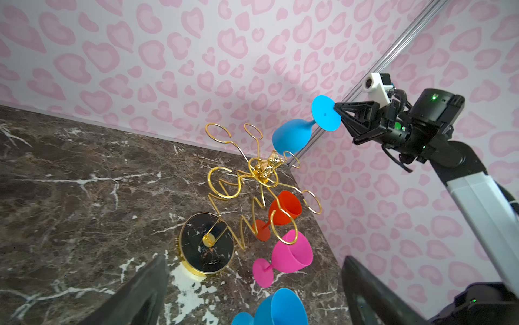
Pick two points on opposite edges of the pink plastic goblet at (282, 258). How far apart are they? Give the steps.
Physical size ≈ 18.6 cm
Edge pixels: (253, 275), (309, 244)
Apparent size = √((309 − 253)² + (275 − 244)²) = 64 px
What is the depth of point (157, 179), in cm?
54.4
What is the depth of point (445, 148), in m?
0.328
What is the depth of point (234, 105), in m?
0.709
